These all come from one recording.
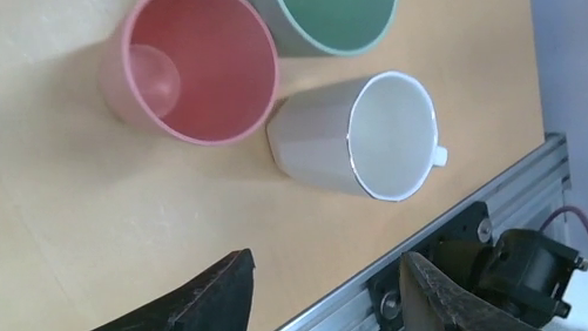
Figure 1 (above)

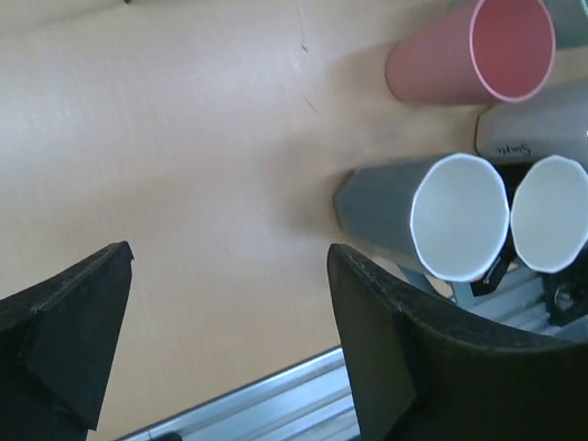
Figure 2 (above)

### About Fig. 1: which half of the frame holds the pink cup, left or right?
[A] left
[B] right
A

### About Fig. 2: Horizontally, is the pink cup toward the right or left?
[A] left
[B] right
B

